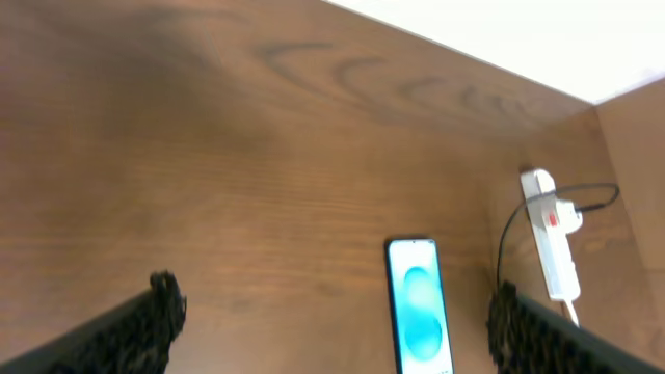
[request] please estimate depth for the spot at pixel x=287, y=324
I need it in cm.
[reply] 29.9 cm
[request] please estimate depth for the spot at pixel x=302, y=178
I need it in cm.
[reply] 34.7 cm
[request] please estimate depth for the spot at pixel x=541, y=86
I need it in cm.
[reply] 74.7 cm
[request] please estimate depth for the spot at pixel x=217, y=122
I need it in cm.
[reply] 31.3 cm
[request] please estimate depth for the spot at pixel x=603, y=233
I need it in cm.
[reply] 72.0 cm
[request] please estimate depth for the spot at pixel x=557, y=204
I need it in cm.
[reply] 51.3 cm
